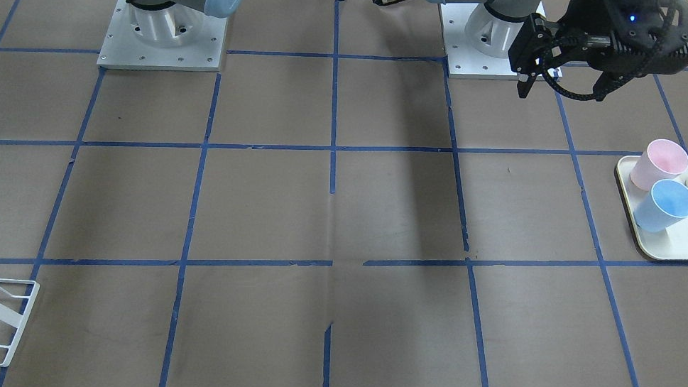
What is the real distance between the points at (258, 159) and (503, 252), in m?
0.49
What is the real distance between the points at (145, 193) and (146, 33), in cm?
37.0
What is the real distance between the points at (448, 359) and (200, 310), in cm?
40.4
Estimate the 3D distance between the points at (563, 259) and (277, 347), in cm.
51.0
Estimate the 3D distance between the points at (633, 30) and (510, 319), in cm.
54.5
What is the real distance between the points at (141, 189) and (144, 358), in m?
0.31
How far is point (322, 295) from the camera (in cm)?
82.2
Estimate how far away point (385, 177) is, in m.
0.94
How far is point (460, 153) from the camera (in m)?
0.98
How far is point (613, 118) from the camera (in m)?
1.04
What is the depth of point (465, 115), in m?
1.03
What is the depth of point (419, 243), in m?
0.88
